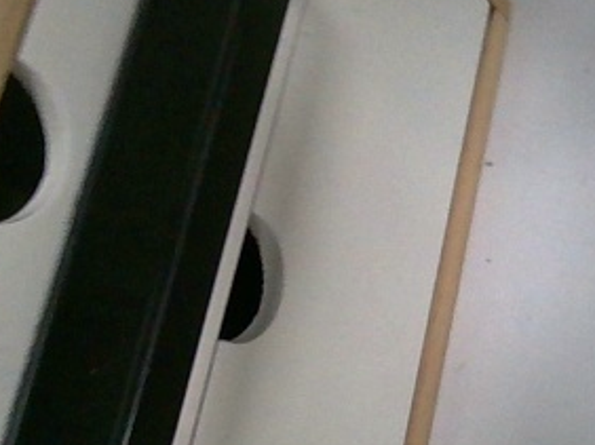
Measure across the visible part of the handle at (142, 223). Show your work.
Physical size ≈ 3.6 cm
Opposite edges: (79, 204), (222, 247)
Size in pixels = √((222 - 79)² + (247 - 204)²) = 149 px
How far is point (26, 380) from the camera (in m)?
0.19
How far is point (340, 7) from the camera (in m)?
0.28
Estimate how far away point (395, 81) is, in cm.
30.2
